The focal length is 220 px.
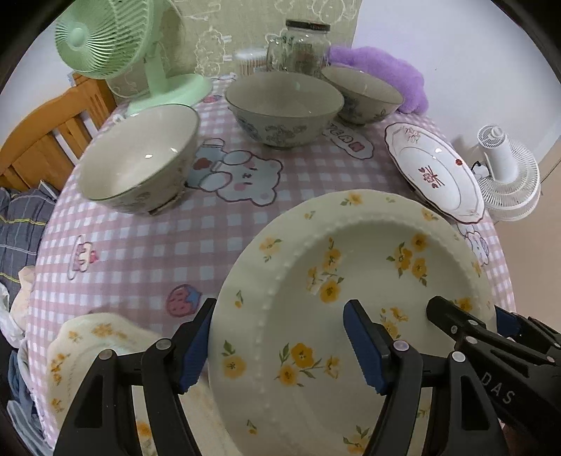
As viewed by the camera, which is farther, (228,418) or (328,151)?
(328,151)

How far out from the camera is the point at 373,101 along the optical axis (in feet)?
0.660

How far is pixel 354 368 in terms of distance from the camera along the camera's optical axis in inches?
4.39

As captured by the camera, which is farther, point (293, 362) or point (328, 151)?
point (328, 151)

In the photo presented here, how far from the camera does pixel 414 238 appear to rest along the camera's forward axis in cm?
12.9

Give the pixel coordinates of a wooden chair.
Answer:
(42,140)

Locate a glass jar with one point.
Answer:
(301, 46)

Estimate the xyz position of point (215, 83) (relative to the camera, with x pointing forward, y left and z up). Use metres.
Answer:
(0.319, 0.132, 0.316)

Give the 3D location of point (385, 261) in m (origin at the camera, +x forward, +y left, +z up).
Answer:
(0.135, -0.070, -0.011)

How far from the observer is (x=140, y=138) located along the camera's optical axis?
0.170m

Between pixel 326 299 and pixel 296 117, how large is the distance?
5.72 inches

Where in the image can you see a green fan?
[116, 46]

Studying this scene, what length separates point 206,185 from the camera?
0.207 meters

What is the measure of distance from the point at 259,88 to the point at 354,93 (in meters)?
0.113

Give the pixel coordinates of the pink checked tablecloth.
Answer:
[140,245]

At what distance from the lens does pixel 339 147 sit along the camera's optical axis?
0.247 metres

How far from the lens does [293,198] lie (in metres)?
0.206

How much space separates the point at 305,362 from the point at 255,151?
22.0 cm

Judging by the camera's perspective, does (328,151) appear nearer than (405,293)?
No

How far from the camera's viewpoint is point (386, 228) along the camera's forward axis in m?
0.128
